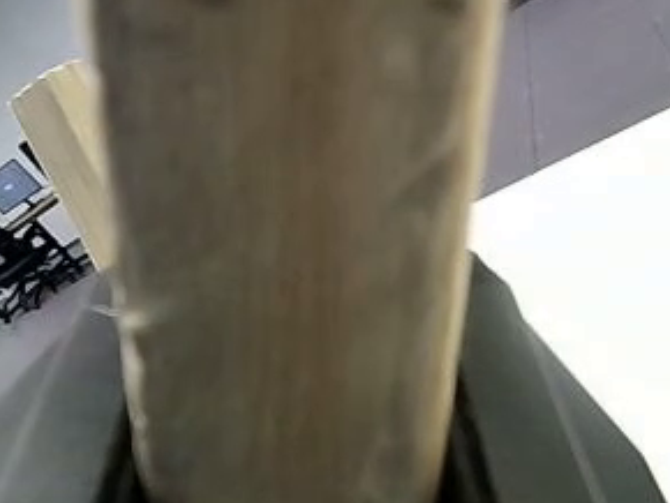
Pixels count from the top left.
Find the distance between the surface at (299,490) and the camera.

5.8 cm.

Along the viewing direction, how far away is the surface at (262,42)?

4.8 cm.

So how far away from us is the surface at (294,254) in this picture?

5.2 cm.

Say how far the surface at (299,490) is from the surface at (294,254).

2.0 cm.

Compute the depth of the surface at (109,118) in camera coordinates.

4.9 cm.

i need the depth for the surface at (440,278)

5.4 cm.

